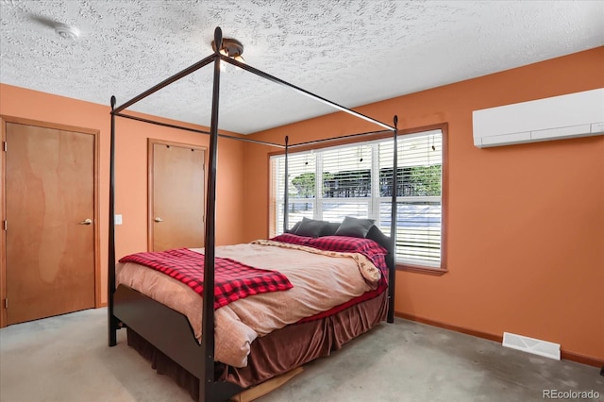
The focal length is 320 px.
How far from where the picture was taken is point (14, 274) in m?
3.26

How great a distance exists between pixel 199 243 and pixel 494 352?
386cm

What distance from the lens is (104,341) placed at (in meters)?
2.83

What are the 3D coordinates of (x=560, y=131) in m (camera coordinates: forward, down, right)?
(2.47, -0.54, 2.02)

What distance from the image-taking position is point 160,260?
8.41 ft

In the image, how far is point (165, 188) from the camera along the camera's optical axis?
4387 millimetres

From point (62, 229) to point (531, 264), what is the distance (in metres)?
4.73

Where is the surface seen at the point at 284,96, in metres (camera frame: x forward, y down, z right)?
(3.57, -1.18, -0.20)

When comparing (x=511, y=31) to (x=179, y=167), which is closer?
(x=511, y=31)

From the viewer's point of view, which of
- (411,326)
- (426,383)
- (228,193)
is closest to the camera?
(426,383)

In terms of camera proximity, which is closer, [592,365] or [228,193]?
[592,365]

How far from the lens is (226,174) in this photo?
519 centimetres

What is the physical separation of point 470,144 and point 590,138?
33.5 inches

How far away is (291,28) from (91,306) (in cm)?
378

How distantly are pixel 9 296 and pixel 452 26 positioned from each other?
15.4 feet

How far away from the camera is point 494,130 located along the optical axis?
276 centimetres

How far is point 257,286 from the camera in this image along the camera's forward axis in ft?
6.61

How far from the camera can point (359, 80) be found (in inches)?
122

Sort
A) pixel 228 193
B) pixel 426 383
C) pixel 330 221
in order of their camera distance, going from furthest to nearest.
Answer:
pixel 228 193
pixel 330 221
pixel 426 383

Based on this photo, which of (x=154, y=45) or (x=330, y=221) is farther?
(x=330, y=221)

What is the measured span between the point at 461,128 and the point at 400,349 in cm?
214

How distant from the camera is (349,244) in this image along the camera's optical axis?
10.6 ft

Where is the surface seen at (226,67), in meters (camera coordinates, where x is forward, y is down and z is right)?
(2.77, -1.17, -0.67)
